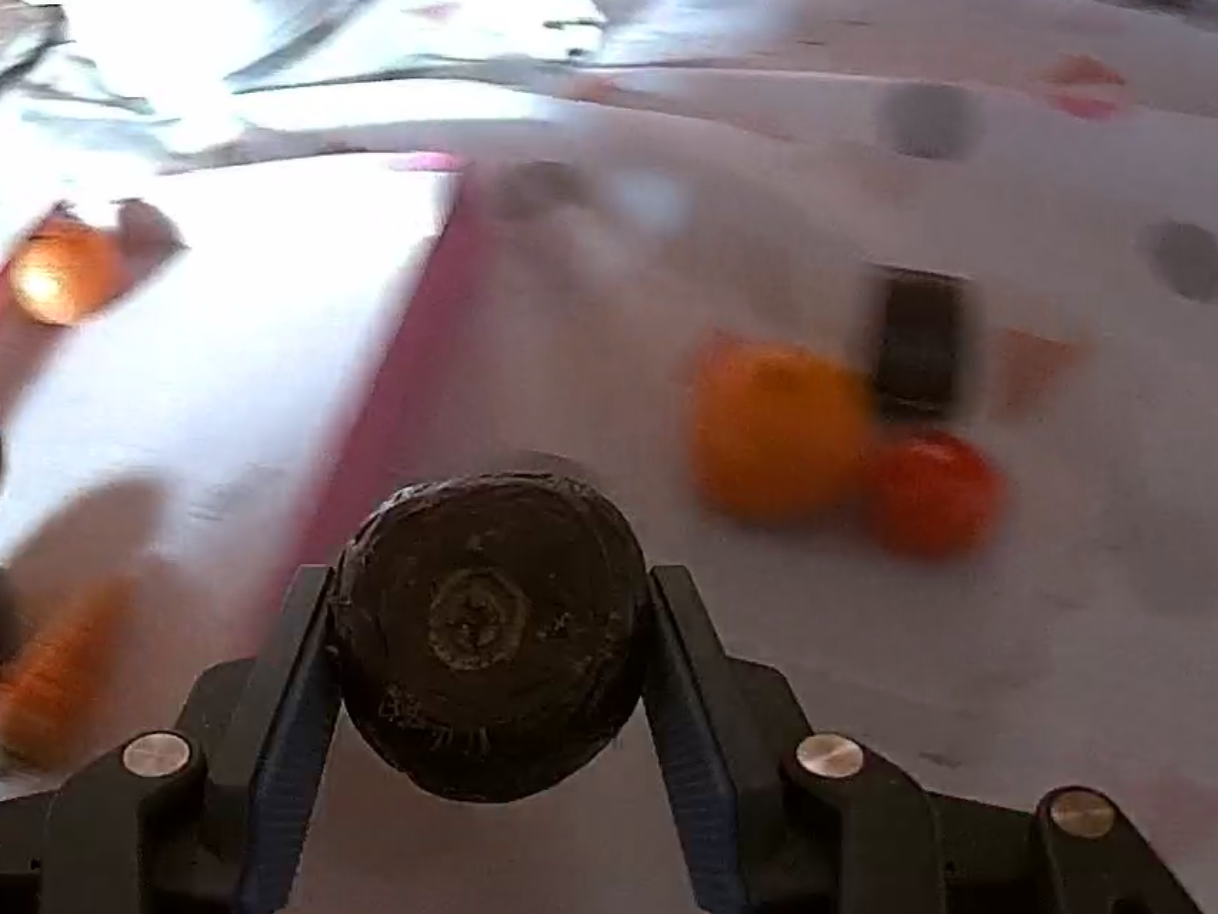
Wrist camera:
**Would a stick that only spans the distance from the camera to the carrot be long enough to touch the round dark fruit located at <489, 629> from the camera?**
yes

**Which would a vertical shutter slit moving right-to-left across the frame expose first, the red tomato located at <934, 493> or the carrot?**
the red tomato

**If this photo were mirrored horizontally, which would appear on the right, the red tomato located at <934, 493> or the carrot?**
the carrot

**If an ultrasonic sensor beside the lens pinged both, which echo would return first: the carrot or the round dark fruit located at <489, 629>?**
the round dark fruit

